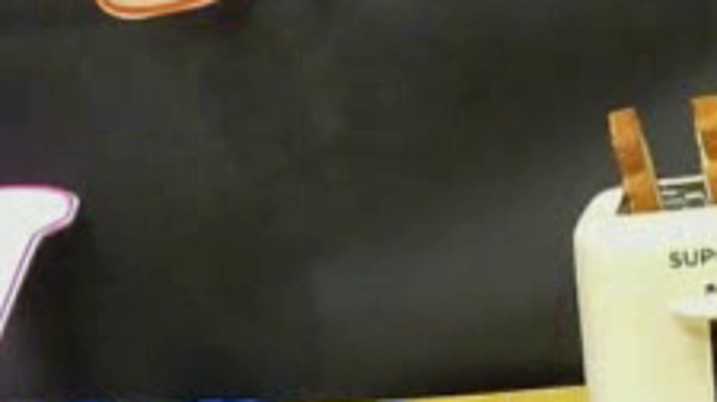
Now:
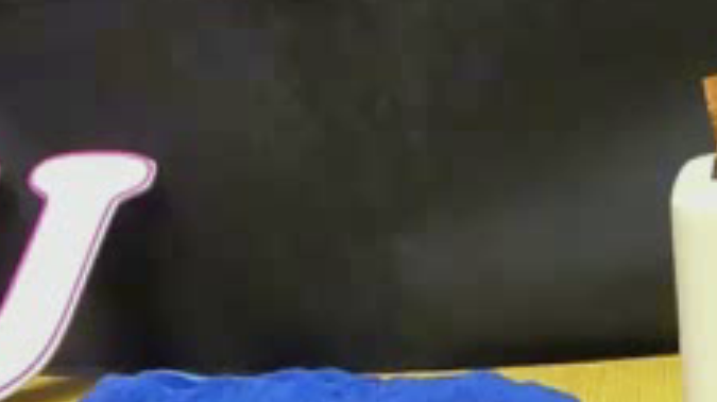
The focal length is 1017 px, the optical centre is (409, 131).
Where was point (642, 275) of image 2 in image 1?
[551, 307]
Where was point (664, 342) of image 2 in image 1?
[573, 374]
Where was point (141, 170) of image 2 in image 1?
[63, 205]
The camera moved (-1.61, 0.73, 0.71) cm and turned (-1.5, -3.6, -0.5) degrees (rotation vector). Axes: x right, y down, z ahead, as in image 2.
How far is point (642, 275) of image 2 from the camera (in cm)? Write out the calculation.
Match in image 1: (551, 307)
Lens distortion: too large to triangulate
Estimated depth ≈ 75.4 cm
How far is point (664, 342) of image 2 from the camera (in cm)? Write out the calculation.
Match in image 1: (573, 374)
Lens distortion: too large to triangulate
Estimated depth ≈ 76.1 cm
